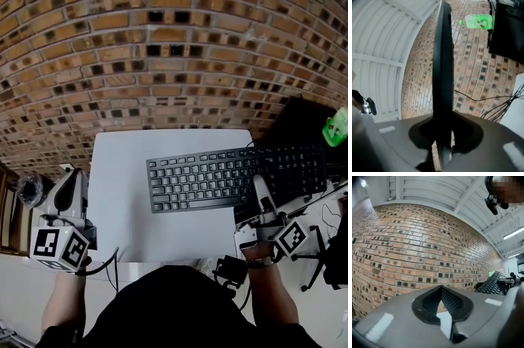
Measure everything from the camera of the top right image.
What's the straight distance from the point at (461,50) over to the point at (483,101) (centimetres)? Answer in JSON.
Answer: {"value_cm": 53.2}
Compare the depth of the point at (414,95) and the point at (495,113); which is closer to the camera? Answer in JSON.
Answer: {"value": "point at (495,113)"}
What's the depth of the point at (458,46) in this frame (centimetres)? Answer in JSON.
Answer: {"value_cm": 49.5}
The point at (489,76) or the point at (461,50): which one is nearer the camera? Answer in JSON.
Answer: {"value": "point at (489,76)"}
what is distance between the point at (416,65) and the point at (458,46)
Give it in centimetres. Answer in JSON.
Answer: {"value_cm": 72.3}
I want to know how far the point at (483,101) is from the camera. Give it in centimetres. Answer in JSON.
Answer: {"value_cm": 36.0}
